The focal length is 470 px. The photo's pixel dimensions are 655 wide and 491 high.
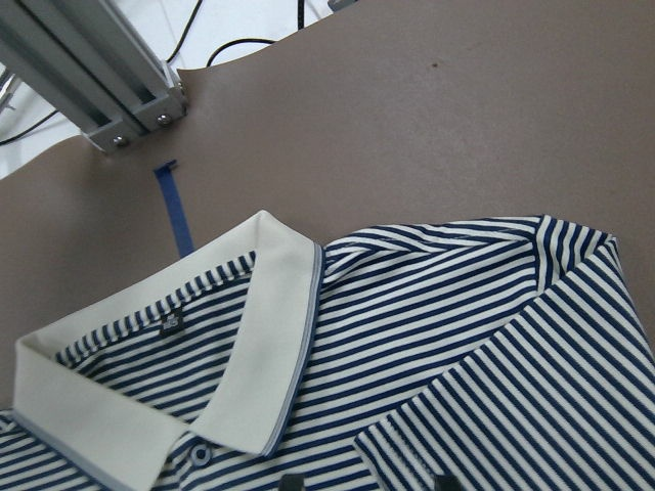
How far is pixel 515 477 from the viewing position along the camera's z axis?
207 mm

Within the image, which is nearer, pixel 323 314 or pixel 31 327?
pixel 323 314

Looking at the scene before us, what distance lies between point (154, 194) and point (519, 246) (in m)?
0.22

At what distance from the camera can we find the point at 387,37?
31.2 centimetres

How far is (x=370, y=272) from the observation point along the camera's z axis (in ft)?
0.83

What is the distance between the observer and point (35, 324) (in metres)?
0.29

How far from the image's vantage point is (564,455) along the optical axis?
20.5 centimetres

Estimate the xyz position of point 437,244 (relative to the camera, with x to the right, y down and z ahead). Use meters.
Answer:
(0.058, 0.001, 0.253)

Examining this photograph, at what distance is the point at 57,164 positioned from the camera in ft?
1.09

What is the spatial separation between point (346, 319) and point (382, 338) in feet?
0.07

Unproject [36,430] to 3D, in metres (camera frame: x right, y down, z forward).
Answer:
(-0.159, 0.101, 0.257)

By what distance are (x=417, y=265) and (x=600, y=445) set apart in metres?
0.11

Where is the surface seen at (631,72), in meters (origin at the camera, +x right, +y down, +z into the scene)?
(0.172, -0.098, 0.267)

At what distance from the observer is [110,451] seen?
0.806ft

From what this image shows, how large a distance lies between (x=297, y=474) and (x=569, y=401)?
0.13 m

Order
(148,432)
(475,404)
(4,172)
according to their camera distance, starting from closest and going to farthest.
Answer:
1. (475,404)
2. (148,432)
3. (4,172)

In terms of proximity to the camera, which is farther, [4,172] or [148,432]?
[4,172]

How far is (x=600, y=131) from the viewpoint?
0.26 m

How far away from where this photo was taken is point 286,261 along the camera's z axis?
0.848 ft

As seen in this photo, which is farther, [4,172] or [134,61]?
[4,172]

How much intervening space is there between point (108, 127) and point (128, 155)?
2.4 cm

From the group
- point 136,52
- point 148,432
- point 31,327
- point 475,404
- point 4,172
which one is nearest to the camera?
point 475,404

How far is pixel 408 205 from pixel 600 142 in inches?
4.25
